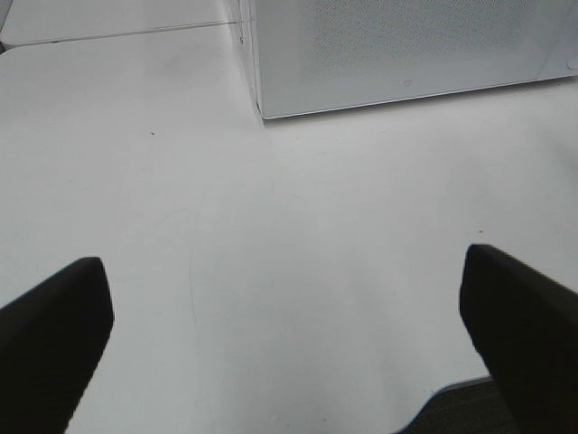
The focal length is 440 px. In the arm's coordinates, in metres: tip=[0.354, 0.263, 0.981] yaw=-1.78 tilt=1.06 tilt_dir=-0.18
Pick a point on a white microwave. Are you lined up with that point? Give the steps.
White microwave: at (318, 54)
Where the gripper would land, going straight down: below the picture
Error right in the picture ≈ 0.031 m
Error up in the picture ≈ 0.381 m
Picture right, in the arm's axes = (cos(yaw), sin(yaw)) = (cos(-1.78), sin(-1.78)) = (-0.208, -0.978)
Picture up, in the arm's axes = (-sin(yaw), cos(yaw)) = (0.978, -0.208)
Move = error right × picture right + error up × picture up = 0.031 × (-0.208, -0.978) + 0.381 × (0.978, -0.208) = (0.366, -0.110) m
Goal = tip + move = (0.354, 0.263) + (0.366, -0.110) = (0.720, 0.153) m
Distance to move = √(0.366² + (-0.110)²) = 0.382 m
Lined up (within 0.02 m)? 0.382 ≥ 0.02, so no
